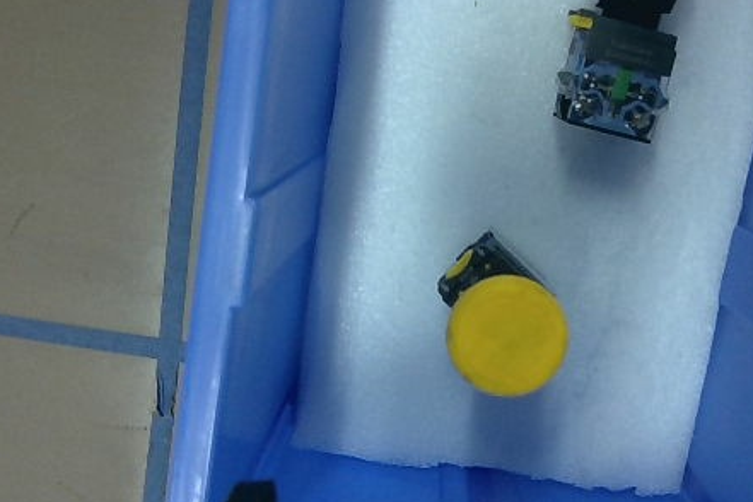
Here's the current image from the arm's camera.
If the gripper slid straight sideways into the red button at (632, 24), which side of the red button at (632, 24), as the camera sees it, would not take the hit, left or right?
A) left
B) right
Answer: B) right
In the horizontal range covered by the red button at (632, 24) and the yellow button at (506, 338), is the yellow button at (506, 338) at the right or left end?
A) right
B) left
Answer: B) left
